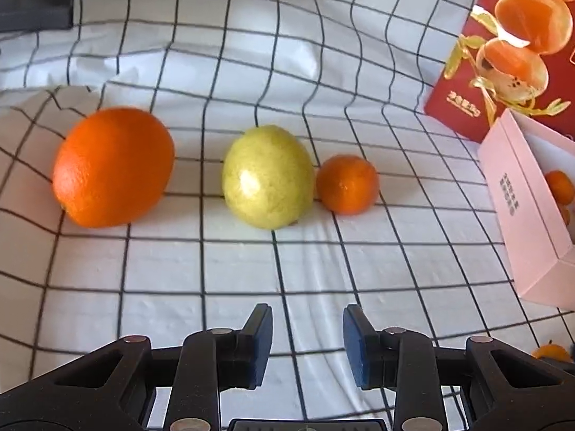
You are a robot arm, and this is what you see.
need width of the yellow-green fruit @ (267, 169)
61 mm.
Which of the two, the yellow-green fruit @ (267, 169) or the tangerine @ (113, 166), is further from the camera?
The yellow-green fruit.
Depth estimate for the pink box, please.
255 mm.
